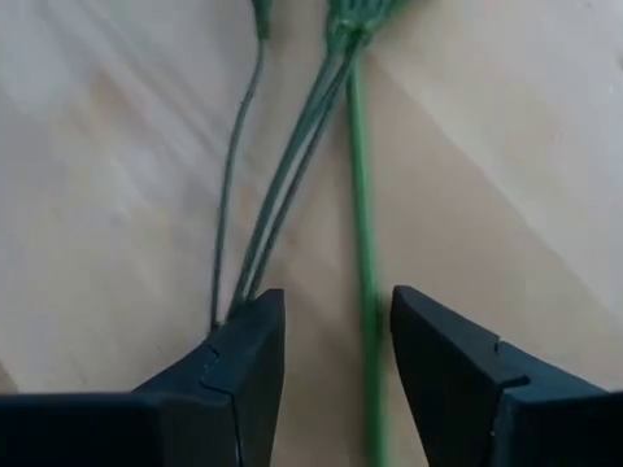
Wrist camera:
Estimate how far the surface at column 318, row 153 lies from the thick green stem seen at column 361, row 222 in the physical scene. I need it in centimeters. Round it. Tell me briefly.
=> Approximately 2 centimetres.
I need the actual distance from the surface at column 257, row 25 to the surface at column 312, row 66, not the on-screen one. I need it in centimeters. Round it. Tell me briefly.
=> approx 2 centimetres
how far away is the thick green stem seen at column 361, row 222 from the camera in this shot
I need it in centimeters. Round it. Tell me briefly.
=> Roughly 10 centimetres.
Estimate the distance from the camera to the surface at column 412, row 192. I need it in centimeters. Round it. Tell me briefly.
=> 11 centimetres or so.
